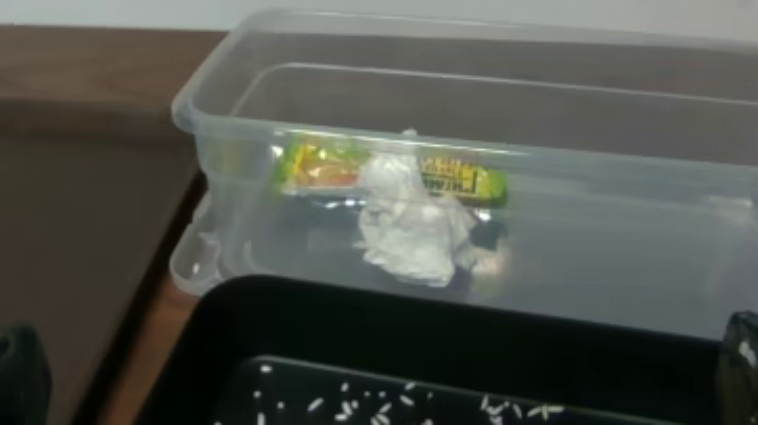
What's the distance from my viewpoint to the black tray near x=377, y=342? Give it in millimetres. Tell me briefly. About 283 millimetres.
By how much, and which way, is the black tray near x=377, y=342 off to the side of the gripper? Give it in millimetres. Tell me briefly. Maybe 3 millimetres right.
